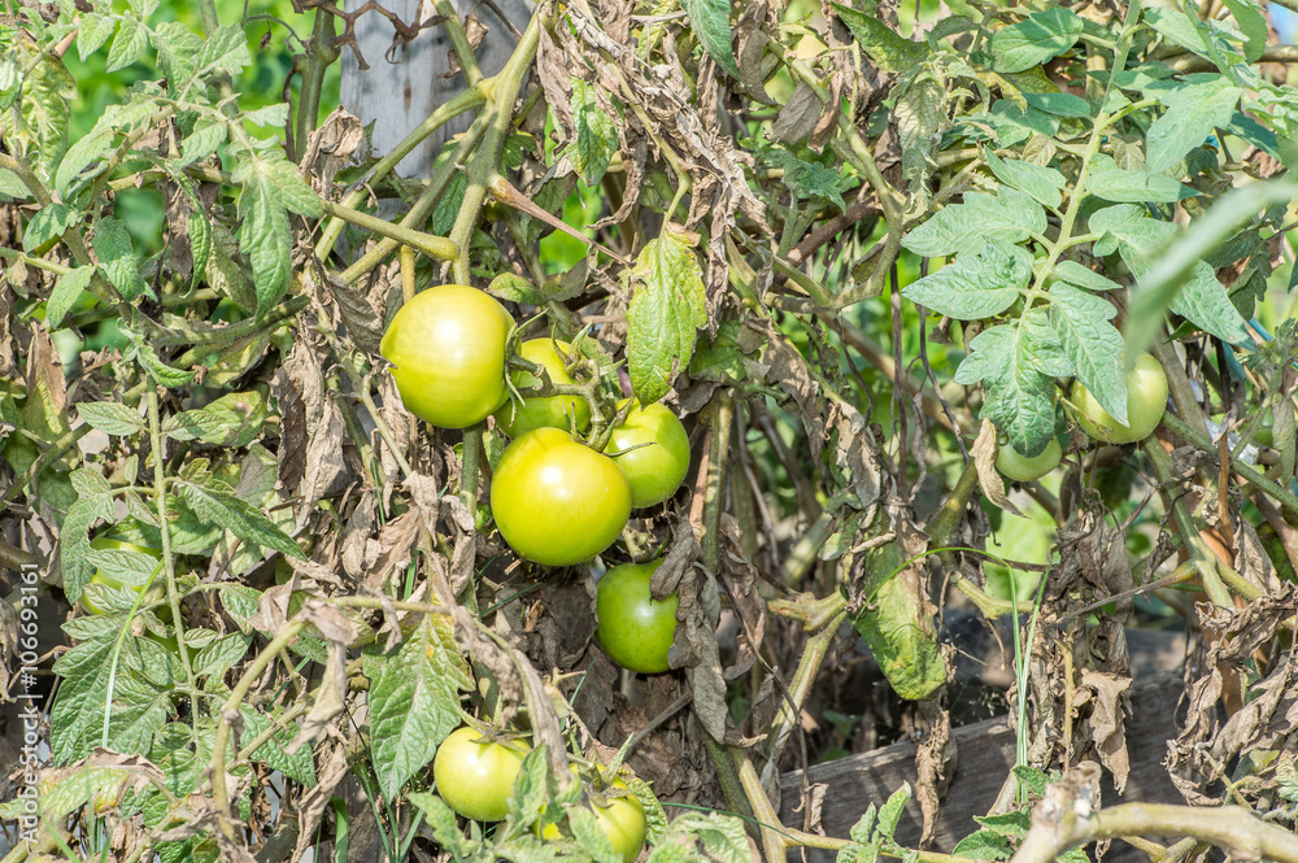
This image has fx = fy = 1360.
Decide: the cluster of green tomatoes at (545, 452) or the green tomato leaf at (414, 701), larger in actual size. Reply in plain English. Answer: In reality, between the cluster of green tomatoes at (545, 452) and the green tomato leaf at (414, 701), the bigger object is the cluster of green tomatoes.
need width of the green tomato leaf at (414, 701)
Report lengths in millimeters. Reply in plain English. Answer: The green tomato leaf at (414, 701) is roughly 41 mm across.
The cluster of green tomatoes at (545, 452) is how far from the camera? Report lengths in millimeters. Reply in plain English. Answer: The range from the camera to the cluster of green tomatoes at (545, 452) is 652 mm.
